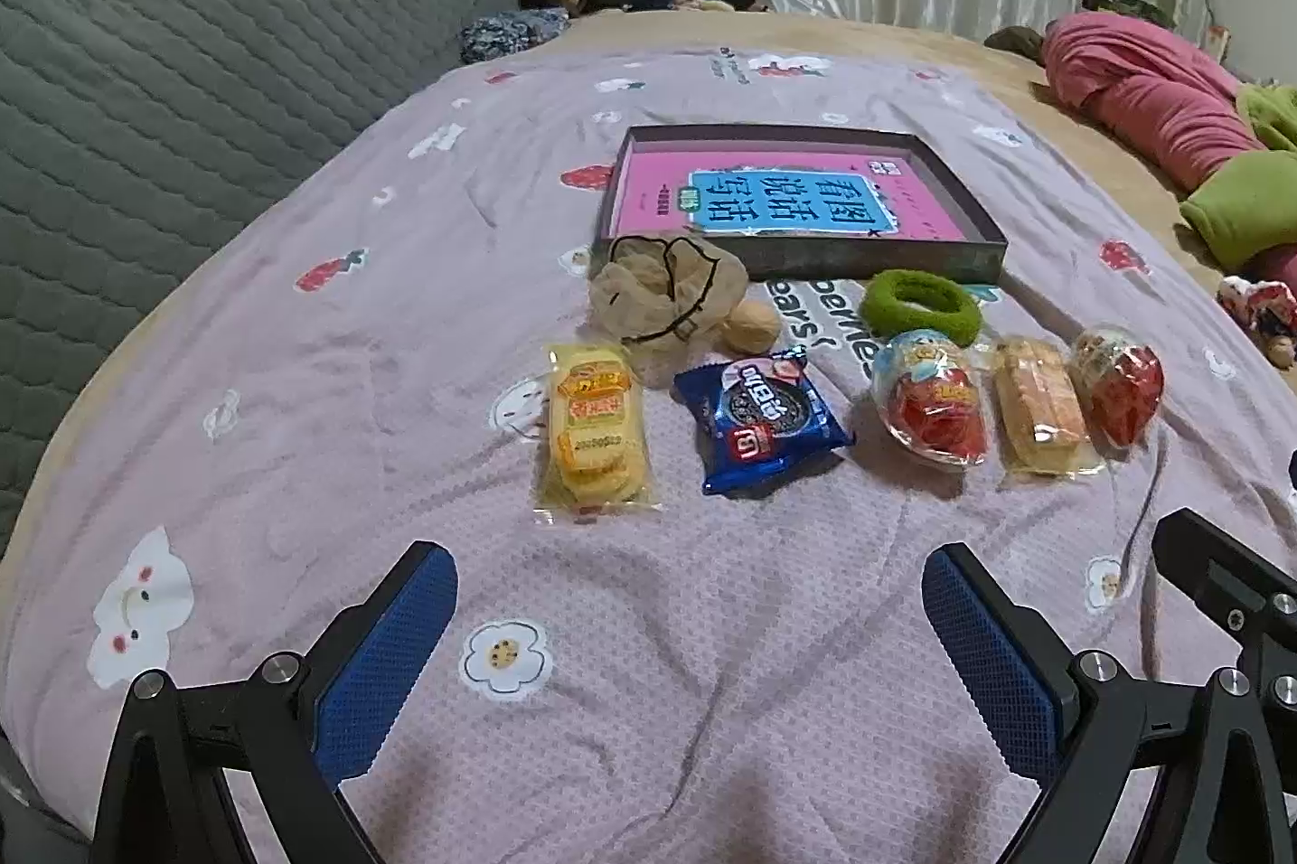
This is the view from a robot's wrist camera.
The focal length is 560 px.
Q: In a nearest-first ordering of the pink book and the yellow biscuit pack at (597,433) by distance from the camera, would placing the yellow biscuit pack at (597,433) first be wrong or correct?
A: correct
Q: If the yellow biscuit pack at (597,433) is struck on the side facing toward the orange wafer pack at (1040,406), which way does it get knocked from the camera's view, right or left?
A: left
Q: Which of the pink book or the orange wafer pack at (1040,406) leaves more empty space between itself and the bottom of the image?
A: the pink book
Q: If a tool must reach the yellow biscuit pack at (597,433) from the side not facing the red egg-shaped pack at (932,410), is that right or left, from the camera's view?
A: left
Q: If the beige pouch had been mistakenly moved to exactly where the red egg-shaped pack at (932,410) is, which way would it need to go back in the image, right or left?
A: left
Q: If this photo were flipped upside down, would the red egg-shaped pack at (932,410) appear below the pink book?
A: no
